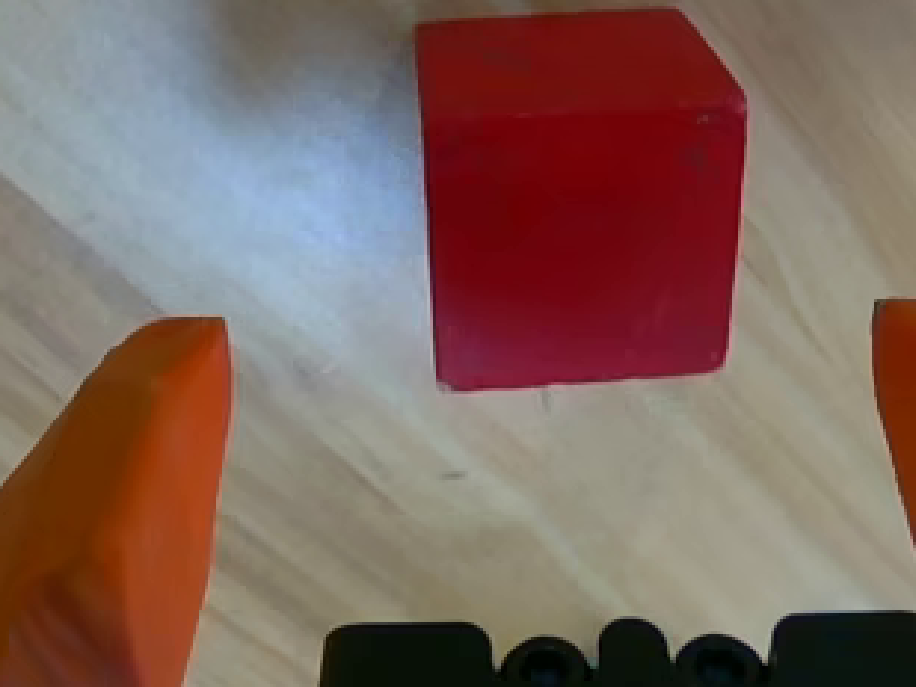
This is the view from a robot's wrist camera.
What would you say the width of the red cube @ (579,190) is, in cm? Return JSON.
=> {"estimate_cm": 3.9}
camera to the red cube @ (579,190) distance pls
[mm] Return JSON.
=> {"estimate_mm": 144}
